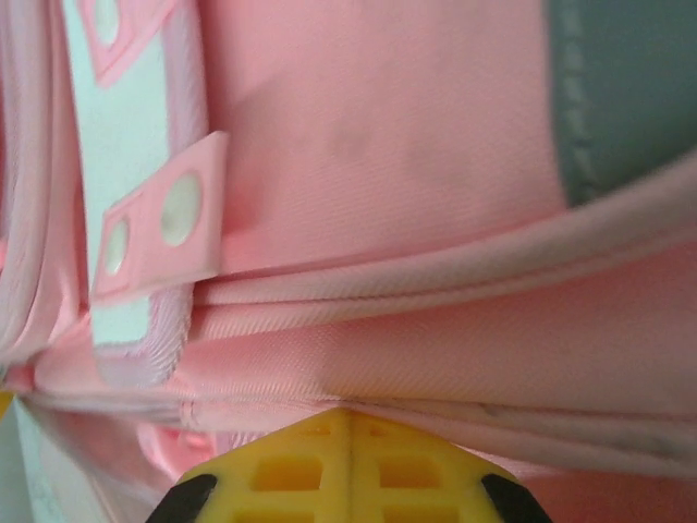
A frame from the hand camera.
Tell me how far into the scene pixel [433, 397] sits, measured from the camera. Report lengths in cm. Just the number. 8.1
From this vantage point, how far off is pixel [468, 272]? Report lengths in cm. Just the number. 7.5
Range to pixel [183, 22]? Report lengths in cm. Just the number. 10.6
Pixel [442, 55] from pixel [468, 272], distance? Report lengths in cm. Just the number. 4.1
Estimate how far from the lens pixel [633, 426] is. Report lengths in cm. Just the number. 6.7
